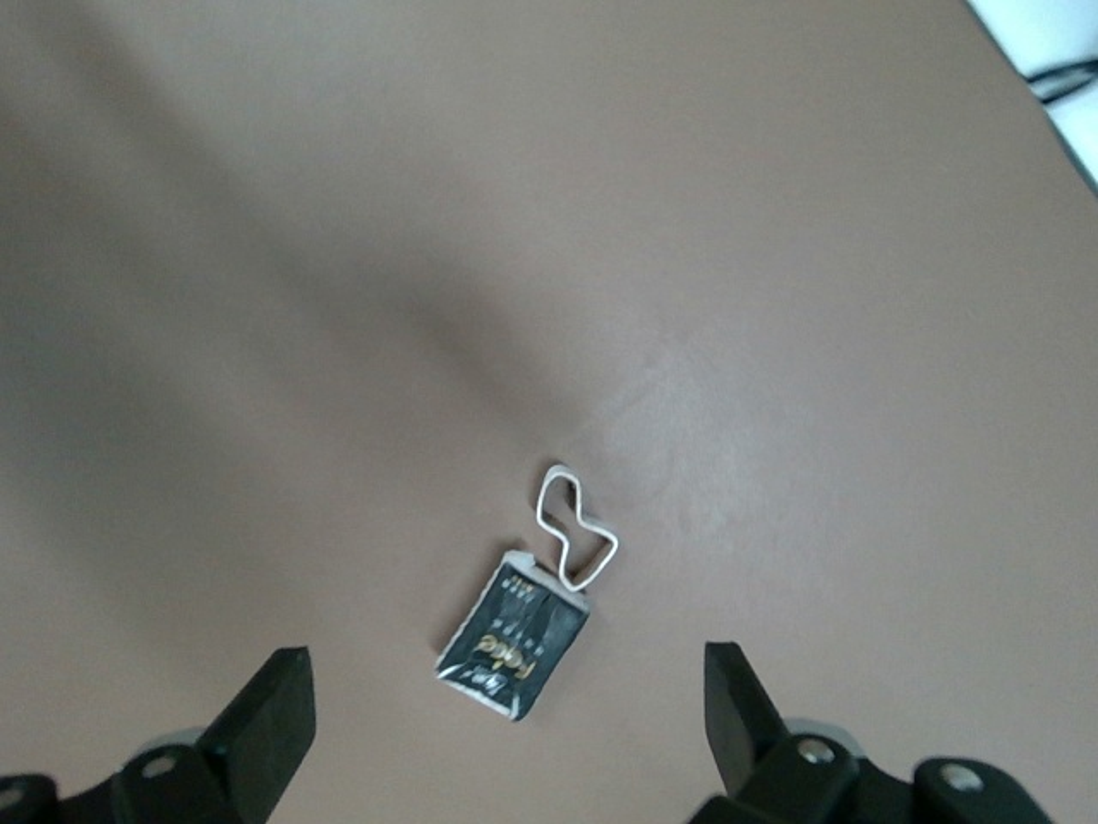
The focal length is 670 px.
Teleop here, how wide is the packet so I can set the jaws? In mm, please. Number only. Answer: 52
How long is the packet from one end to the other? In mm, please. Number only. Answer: 74
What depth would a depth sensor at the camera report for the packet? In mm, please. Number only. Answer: 333
